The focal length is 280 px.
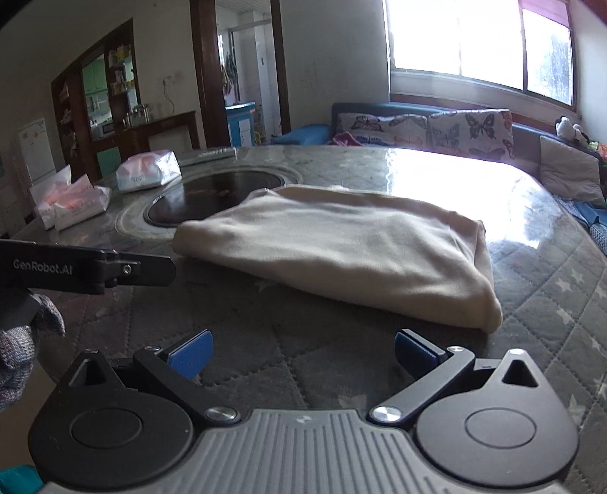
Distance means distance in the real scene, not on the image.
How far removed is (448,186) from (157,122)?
7.927 ft

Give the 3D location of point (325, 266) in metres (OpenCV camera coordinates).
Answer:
(0.017, 0.002, 0.205)

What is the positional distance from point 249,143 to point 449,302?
12.577 feet

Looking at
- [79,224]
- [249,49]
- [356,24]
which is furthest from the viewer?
[249,49]

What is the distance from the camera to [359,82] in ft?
5.756

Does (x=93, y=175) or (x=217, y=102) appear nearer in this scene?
(x=217, y=102)

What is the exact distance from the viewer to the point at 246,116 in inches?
128.30

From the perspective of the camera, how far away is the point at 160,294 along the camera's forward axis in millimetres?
232

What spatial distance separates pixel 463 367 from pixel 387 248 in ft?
0.496

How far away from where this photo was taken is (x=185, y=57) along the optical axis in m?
1.972

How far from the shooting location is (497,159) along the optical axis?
145.1cm

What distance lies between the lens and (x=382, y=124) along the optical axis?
1.659m

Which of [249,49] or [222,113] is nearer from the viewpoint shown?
[222,113]

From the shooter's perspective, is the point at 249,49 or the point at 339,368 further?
the point at 249,49

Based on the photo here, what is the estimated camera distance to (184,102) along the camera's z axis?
2.248 metres

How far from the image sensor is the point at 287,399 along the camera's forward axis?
0.482ft

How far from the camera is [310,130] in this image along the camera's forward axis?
1659 millimetres

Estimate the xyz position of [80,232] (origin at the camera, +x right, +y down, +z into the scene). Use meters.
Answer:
(-0.393, -0.056, 0.385)

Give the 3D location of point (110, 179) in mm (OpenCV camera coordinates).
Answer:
(-590, -259, 696)

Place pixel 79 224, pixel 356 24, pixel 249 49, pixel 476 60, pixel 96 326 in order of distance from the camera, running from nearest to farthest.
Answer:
pixel 96 326, pixel 79 224, pixel 356 24, pixel 476 60, pixel 249 49

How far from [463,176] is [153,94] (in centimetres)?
304.8

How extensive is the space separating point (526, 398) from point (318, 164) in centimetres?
52.4
